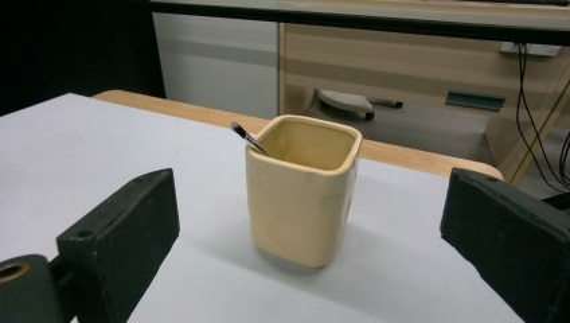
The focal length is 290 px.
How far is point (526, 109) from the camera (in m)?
1.166
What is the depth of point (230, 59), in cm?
158.3
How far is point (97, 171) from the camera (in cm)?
38.2
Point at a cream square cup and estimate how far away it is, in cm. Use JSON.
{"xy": [301, 178], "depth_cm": 20.5}
